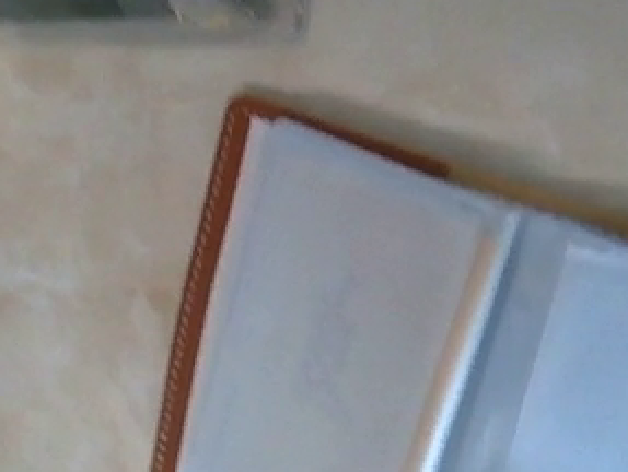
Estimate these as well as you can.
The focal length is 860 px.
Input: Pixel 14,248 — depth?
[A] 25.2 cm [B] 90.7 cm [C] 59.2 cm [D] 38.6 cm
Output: A
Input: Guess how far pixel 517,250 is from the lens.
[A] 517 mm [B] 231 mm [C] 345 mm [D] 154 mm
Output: D
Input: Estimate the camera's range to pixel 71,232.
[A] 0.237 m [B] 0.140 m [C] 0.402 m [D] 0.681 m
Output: A
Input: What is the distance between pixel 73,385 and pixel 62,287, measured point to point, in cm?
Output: 2.8 cm
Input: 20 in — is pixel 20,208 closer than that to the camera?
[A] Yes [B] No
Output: A
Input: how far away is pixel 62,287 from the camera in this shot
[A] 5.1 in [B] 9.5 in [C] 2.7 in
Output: B
